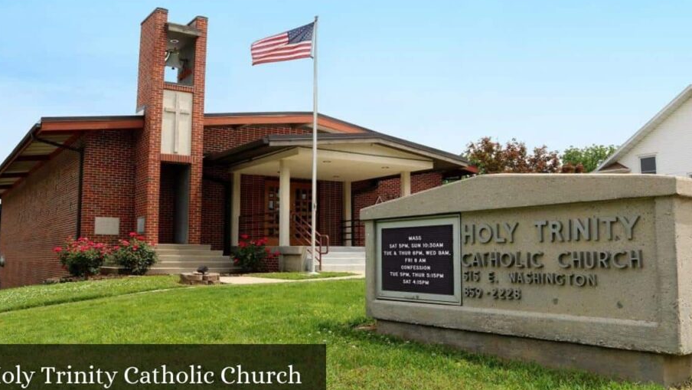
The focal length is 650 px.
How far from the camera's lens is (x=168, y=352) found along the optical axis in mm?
6526

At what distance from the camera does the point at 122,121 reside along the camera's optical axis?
19.4 m

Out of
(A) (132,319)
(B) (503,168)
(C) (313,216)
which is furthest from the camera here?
(B) (503,168)

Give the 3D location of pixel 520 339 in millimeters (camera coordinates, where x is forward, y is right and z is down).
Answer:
(5819, 1548, 1278)

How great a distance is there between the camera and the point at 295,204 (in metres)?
23.1

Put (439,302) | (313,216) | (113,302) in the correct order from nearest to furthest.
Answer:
(439,302) < (113,302) < (313,216)

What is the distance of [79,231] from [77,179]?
1.74 metres

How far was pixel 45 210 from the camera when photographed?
78.3 ft

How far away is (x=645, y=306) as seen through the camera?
494 centimetres

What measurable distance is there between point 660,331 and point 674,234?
0.72 meters

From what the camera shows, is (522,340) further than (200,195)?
No

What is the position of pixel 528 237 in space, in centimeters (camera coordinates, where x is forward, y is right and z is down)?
(578, 162, 37)

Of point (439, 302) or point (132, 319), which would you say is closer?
point (439, 302)

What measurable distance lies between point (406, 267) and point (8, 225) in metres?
32.1

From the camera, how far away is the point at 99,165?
19525 mm

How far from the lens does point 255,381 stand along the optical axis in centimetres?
541

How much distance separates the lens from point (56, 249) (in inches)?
751

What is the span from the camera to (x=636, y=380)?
497 cm

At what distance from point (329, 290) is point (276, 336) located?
401 centimetres

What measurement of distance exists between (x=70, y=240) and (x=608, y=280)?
16785 millimetres

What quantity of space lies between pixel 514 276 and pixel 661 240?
1388 mm

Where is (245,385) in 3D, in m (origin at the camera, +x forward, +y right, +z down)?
(5.31, -0.81, 1.54)

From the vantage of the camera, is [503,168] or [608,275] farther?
[503,168]
